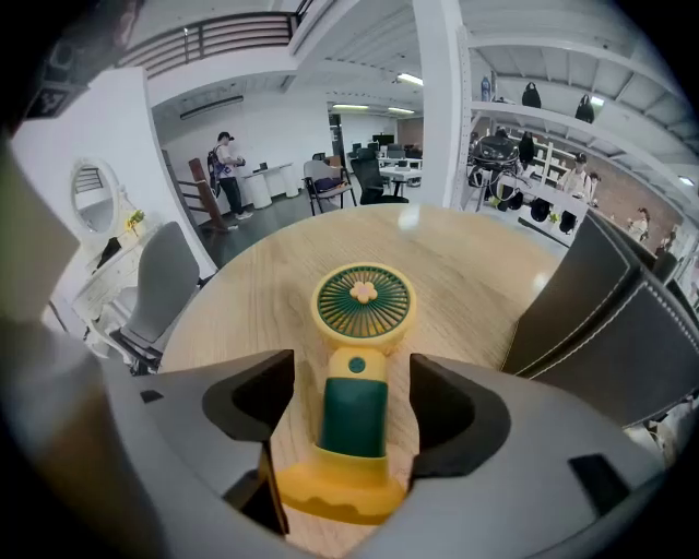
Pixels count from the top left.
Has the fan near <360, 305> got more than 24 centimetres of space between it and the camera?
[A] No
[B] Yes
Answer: A
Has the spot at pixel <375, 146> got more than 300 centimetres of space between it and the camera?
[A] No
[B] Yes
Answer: B
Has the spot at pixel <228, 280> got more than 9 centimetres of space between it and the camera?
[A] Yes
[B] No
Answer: A
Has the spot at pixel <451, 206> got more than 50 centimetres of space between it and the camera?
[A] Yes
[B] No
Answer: A
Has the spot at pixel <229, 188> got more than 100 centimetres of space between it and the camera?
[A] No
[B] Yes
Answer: B
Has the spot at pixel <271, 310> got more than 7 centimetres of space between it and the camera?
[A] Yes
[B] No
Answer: A
